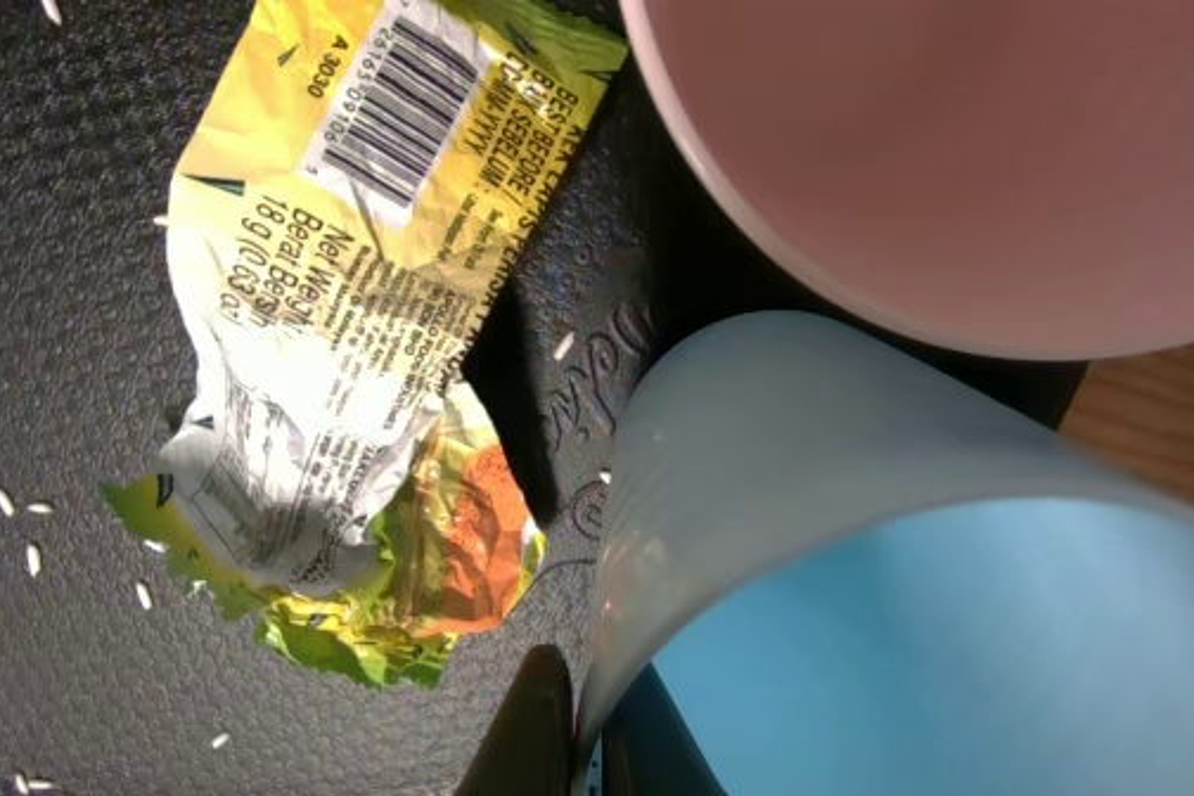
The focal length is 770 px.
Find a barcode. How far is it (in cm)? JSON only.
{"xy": [415, 93], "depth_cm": 11.7}
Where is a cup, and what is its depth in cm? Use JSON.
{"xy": [996, 662], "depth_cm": 10.9}
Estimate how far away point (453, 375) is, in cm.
12.6
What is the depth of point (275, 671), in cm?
17.9
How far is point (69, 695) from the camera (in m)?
0.18
